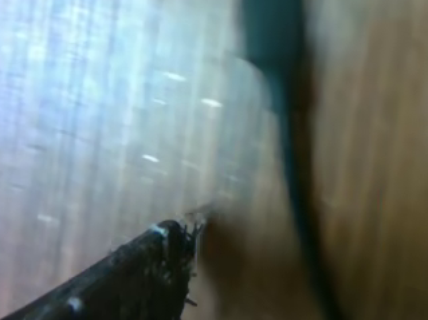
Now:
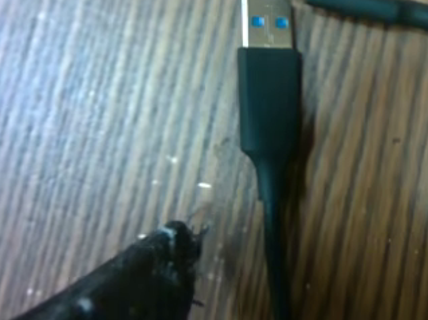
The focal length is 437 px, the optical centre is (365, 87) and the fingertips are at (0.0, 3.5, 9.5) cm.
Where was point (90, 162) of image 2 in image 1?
[85, 84]
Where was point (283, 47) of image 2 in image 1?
out of view
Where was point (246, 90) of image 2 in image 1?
out of view
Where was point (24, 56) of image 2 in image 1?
out of view
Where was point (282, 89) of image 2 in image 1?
out of view
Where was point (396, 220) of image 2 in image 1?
[420, 132]
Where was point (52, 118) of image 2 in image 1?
[39, 39]
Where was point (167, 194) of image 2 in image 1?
[171, 113]
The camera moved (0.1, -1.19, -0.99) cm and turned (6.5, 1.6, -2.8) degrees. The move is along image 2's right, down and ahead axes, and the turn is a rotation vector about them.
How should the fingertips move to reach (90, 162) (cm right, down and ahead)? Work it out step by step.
Match in image 1: (85, 84)
Lens distortion: small
Corrected for the turn = (85, 84) rotated by (-6.5, -1.6, 2.8) degrees = (66, 120)
Shift in y = 120 - 162 = -42 px
Pixels from centre = 120 - 87 = 33 px
Depth = (focal length · move down - pixels from centre · move ahead) / shift = (437 · (-1.19) - 33 · (-0.99)) / (-42) = (-520.03 - (-32.67)) / (-42) = -487.36 / (-42) = 11.6 cm
Right of the camera = (x - centre x) · depth / focal length = (90 - 365) · 11.6 / 437 = -7.3 cm
Down from the camera = (y - centre y) · depth / focal length = (162 - 87) · 11.6 / 437 = 2.0 cm
Offset = (right, down, depth) - fingertips = (-7.3, 2.0, 11.6) - (0.0, 3.5, 9.5) = (-7.3, -1.5, 2.1) cm
Between the fingers? no
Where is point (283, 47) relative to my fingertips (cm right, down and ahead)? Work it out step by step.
Match in image 1: out of view, so can't triangulate
Depth by eye ≈ 10.9 cm
Right of the camera = (x - centre x) · depth / focal length = (283 - 365) · 10.9 / 437 = -2.0 cm
Down from the camera = (y - centre y) · depth / focal length = (47 - 87) · 10.9 / 437 = -1.0 cm
Offset = (right, down, depth) - fingertips = (-2.0, -1.0, 10.9) - (0.0, 3.5, 9.5) = (-2.0, -4.5, 1.4) cm
Between the fingers? no
